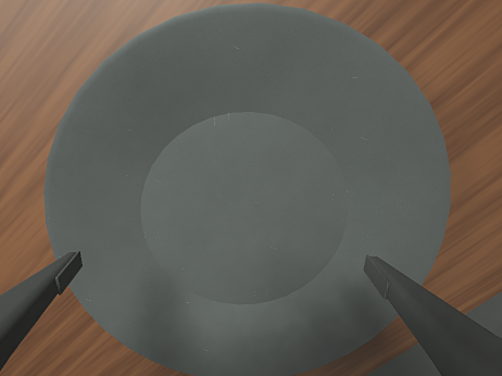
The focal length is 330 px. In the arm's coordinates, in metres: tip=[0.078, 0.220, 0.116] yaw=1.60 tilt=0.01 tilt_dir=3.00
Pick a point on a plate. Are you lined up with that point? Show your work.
Plate: at (246, 190)
Where the gripper would land: (223, 199)
Offset right in the picture ≈ 0.011 m
Offset up in the picture ≈ 0.006 m
Picture right, in the arm's axes = (cos(yaw), sin(yaw)) = (cos(1.60), sin(1.60)) = (-0.029, 1.000)
Picture up, in the arm's axes = (-sin(yaw), cos(yaw)) = (-1.000, -0.029)
Move = offset right · picture right + offset up · picture up = 0.011 · (-0.029, 1.000) + 0.006 · (-1.000, -0.029) = (-0.006, 0.011) m
Target = tip + move = (0.078, 0.220) + (-0.006, 0.011) = (0.072, 0.231) m
Distance to move = √((-0.006)² + 0.011²) = 0.013 m
Lined up (within 0.02 m)? 0.013 < 0.02, so yes
